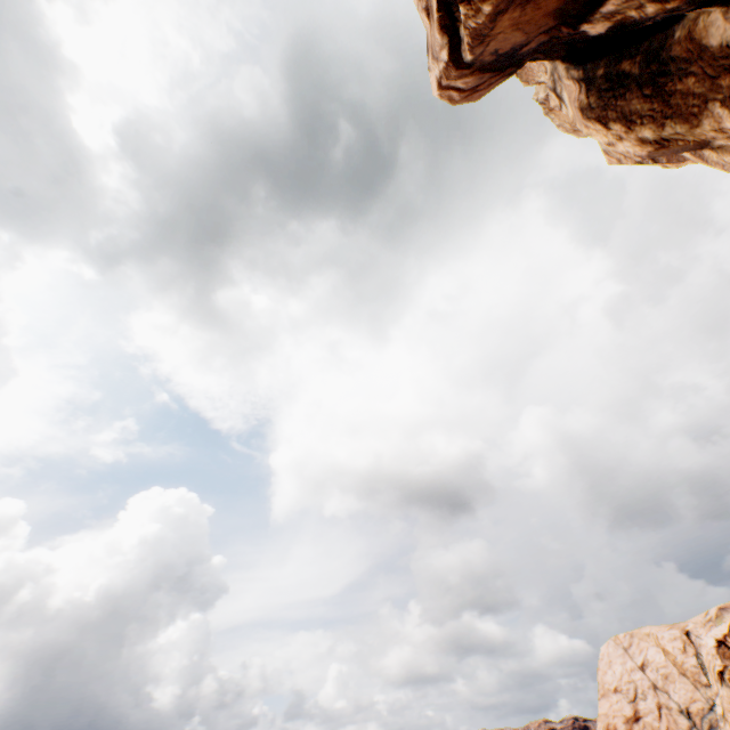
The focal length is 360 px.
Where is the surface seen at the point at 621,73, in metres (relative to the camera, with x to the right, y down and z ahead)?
(4.22, -4.80, 6.02)

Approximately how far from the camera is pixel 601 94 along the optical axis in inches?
249

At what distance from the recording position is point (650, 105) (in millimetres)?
5719

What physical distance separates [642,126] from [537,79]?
10.9 m

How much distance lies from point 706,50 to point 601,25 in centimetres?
141

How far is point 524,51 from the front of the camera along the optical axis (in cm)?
629

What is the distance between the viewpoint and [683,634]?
2694 inches

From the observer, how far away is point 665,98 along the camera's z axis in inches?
218

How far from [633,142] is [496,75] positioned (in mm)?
2739

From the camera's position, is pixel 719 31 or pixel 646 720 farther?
pixel 646 720

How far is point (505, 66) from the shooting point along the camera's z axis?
21.7 ft

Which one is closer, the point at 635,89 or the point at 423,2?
the point at 635,89

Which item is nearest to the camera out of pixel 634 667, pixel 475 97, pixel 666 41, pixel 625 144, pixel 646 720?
pixel 666 41

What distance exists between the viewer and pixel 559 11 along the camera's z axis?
5.31m

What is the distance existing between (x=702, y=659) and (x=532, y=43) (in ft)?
325

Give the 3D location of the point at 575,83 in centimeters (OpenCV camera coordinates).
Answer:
(399, -533, 691)

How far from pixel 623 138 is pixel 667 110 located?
0.78 m

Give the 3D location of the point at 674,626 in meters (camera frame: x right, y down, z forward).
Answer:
(61.03, 51.59, 71.94)

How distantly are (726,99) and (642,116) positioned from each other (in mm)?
1120

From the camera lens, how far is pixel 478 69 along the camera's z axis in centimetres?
652

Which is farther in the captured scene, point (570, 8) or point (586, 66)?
point (586, 66)

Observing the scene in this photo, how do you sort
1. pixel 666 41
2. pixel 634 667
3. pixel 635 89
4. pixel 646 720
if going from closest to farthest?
pixel 666 41
pixel 635 89
pixel 646 720
pixel 634 667

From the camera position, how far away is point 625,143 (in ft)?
20.8
